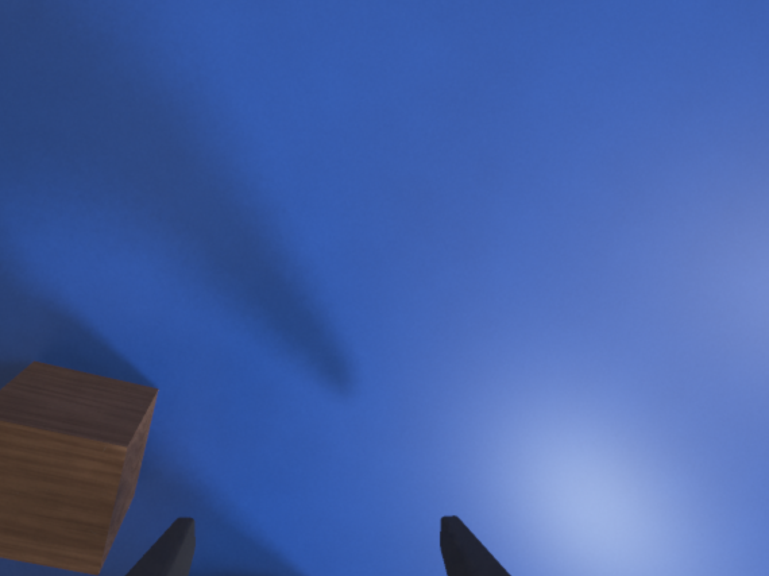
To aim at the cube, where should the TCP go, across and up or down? left 53 millimeters; up 17 millimeters
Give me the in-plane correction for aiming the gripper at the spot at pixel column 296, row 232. left 5 millimeters; up 61 millimeters
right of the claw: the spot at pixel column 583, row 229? yes
